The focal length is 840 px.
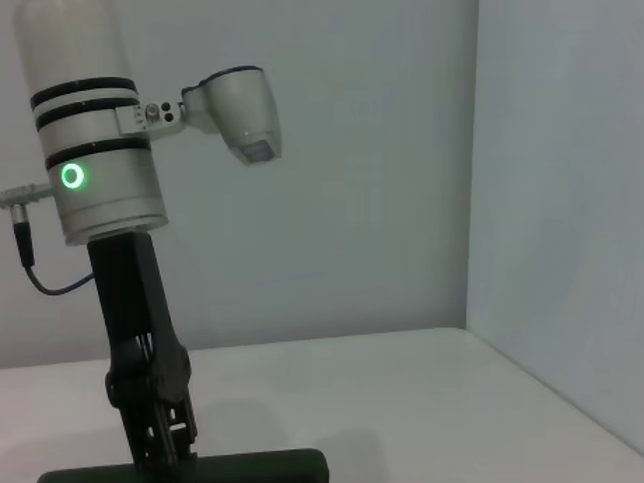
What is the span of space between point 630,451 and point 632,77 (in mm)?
311

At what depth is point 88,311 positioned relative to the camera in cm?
88.5

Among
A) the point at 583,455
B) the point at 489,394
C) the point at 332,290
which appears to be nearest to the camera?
the point at 583,455

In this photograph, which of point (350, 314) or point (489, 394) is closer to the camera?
point (489, 394)

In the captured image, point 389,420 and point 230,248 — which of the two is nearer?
point 389,420

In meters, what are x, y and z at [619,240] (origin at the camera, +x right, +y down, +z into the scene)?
(0.247, -0.001, 0.699)

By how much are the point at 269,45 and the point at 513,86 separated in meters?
0.25

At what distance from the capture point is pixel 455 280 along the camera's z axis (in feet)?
3.29

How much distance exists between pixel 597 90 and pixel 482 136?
222 mm

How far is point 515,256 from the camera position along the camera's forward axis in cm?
87.2

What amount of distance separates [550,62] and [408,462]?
15.14 inches

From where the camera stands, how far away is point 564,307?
0.79m

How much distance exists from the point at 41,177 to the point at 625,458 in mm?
592

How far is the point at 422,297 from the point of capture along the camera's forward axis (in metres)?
1.00

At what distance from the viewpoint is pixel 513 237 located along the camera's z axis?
876 mm

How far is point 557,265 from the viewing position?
2.603 ft

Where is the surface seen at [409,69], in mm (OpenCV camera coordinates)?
(95, -188, 914)

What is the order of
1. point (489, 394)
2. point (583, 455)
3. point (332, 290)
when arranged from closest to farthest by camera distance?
point (583, 455), point (489, 394), point (332, 290)

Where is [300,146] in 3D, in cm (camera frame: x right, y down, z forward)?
(-2.3, -10.2, 90.1)

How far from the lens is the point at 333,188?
3.036 feet

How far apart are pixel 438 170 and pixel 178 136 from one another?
11.61 inches

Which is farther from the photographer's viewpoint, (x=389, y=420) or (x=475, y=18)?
(x=475, y=18)

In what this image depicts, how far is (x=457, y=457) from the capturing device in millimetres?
699
